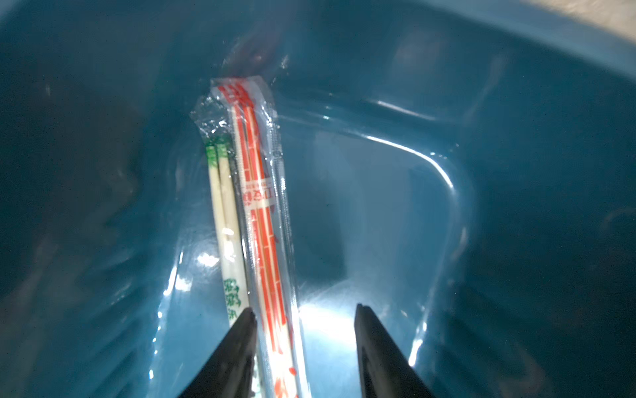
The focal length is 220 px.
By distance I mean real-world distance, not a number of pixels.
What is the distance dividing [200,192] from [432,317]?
129 mm

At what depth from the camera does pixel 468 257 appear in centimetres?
10.3

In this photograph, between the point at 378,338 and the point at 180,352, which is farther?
the point at 180,352

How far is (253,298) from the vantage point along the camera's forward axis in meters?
0.104

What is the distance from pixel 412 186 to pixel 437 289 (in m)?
0.052

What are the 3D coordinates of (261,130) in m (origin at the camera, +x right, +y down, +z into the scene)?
(-0.021, -0.026, 0.095)

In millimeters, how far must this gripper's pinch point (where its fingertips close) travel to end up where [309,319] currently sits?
21

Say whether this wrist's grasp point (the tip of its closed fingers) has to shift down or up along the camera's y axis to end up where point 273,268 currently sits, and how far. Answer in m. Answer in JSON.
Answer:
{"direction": "up", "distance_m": 0.019}

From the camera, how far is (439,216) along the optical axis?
110mm

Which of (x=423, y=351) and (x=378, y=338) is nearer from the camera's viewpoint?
(x=378, y=338)

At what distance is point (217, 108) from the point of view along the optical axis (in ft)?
0.303

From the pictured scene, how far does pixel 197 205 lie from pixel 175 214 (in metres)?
0.011

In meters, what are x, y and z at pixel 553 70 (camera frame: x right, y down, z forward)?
(0.052, -0.025, 0.048)

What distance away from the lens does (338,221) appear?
0.108m

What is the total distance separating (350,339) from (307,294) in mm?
34

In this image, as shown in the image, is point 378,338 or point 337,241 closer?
point 378,338

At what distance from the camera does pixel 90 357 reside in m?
0.084

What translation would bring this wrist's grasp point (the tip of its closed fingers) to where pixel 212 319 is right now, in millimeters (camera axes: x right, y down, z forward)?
(-49, 8, 16)

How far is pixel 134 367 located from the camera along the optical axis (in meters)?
0.106

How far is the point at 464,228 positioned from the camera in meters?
0.106

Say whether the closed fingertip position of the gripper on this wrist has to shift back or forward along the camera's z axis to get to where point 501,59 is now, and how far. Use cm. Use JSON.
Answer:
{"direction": "back", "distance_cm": 4.5}

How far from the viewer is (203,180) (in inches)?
4.01

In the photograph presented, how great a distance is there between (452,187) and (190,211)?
0.125 meters

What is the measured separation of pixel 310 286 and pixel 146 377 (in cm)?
9.2

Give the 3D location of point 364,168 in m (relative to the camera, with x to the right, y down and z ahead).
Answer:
(0.025, -0.012, 0.105)
